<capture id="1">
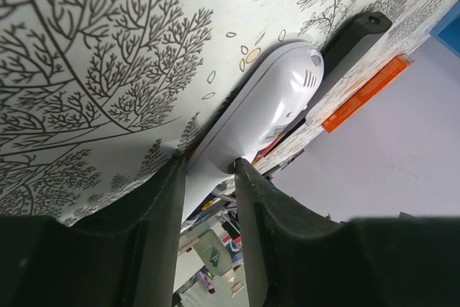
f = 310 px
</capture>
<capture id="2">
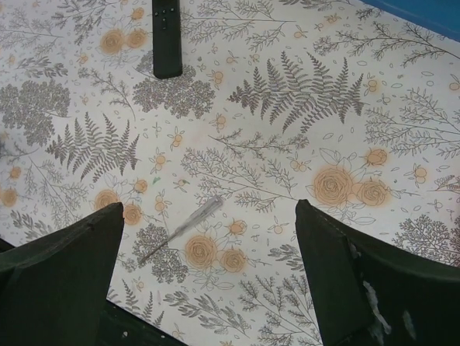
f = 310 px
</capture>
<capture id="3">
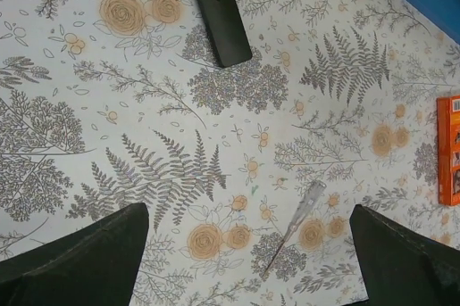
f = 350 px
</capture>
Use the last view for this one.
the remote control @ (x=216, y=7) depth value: 34.3 centimetres
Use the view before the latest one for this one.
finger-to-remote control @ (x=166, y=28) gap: 34.0 centimetres
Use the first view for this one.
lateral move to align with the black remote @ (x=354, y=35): right 7.1 centimetres
